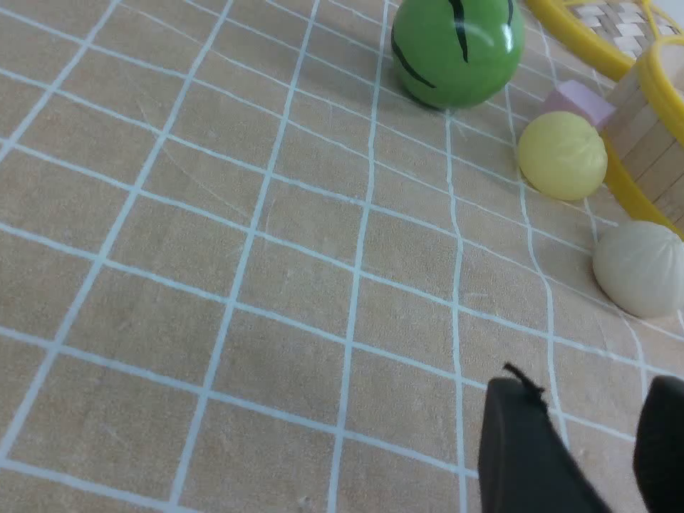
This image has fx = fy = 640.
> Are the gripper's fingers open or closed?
Open, with a gap between
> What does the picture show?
A dark gripper is over a tan surface with a pale blue grid, with a striped green ball, rounded yellow and white items, and a yellow-rimmed woven container near the top right.
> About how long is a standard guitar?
About one metre
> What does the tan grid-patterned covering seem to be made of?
It seems to be made of fabric or a thin, cloth-like sheet.
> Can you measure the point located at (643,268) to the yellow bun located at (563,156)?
7.7 cm
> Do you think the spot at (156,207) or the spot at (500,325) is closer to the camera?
the spot at (156,207)
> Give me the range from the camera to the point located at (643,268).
32.3 cm
